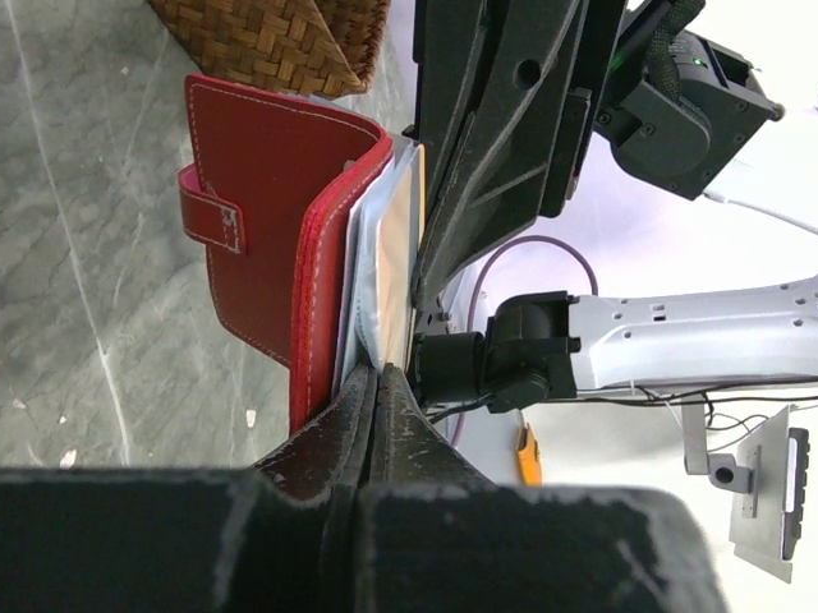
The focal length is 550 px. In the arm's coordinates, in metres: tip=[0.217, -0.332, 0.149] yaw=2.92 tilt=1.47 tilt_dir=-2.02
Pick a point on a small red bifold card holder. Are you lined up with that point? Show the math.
Small red bifold card holder: pixel (292, 156)
Spot straight below the gripper: (48, 419)
Error right in the image ≈ -0.025 m (as if seen from straight overhead; perspective puts the point's pixel right of the landing spot)
Error up in the image ≈ 0.062 m
Image right, in the arm's axes = (cos(yaw), sin(yaw)) = (cos(2.92), sin(2.92)) = (-0.976, 0.220)
Image up, in the arm's axes = (-sin(yaw), cos(yaw)) = (-0.220, -0.976)
Move = error right * image right + error up * image up = -0.025 * (-0.976, 0.220) + 0.062 * (-0.220, -0.976) = (0.011, -0.066) m
New position = tip + move = (0.217, -0.332) + (0.011, -0.066) = (0.228, -0.398) m
Distance to move = sqrt(0.011^2 + (-0.066)^2) = 0.067 m
Lined up (within 0.02 m)? 0.067 >= 0.02, so no
